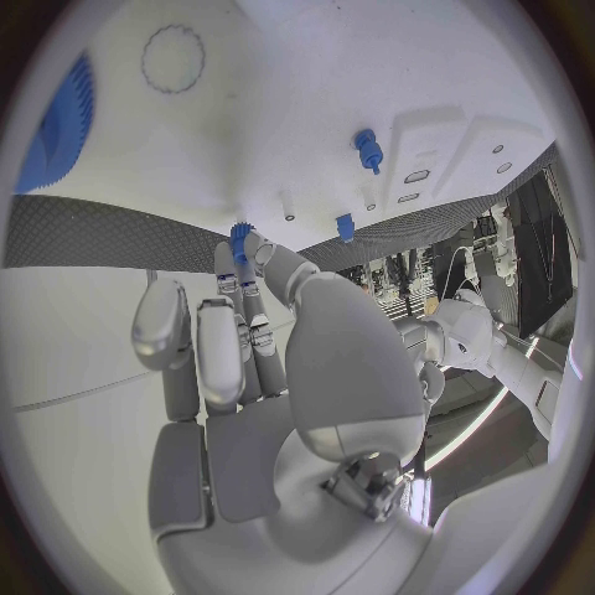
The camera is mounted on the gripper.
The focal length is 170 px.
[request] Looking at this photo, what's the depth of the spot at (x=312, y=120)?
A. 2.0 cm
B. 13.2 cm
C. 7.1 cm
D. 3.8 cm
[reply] C.
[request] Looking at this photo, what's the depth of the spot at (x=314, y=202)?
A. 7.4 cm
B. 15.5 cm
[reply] B.
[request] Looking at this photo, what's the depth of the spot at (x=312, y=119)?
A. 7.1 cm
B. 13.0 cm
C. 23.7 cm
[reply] A.
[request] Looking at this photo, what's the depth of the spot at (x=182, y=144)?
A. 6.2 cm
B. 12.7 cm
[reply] A.
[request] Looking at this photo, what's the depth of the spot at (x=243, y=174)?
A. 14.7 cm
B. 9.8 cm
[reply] B.
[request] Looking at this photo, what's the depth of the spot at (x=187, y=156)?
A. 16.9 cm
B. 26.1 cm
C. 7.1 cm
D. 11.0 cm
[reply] C.
